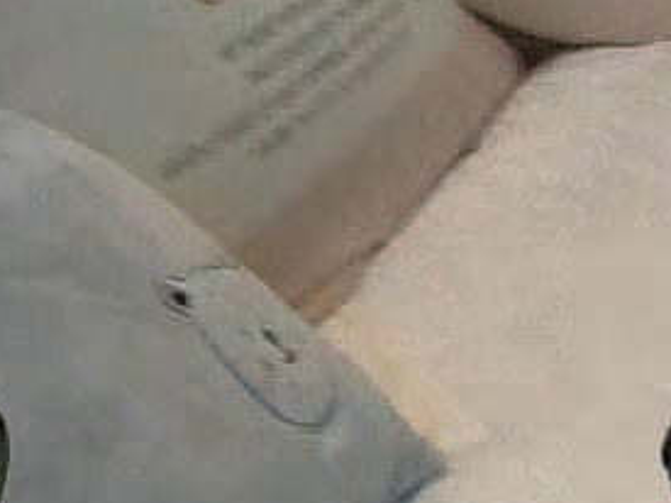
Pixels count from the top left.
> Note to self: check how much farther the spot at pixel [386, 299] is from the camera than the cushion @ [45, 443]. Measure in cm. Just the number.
34.0
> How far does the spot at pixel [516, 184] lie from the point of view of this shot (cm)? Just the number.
74.8
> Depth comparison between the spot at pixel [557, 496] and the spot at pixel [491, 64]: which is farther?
spot at pixel [491, 64]
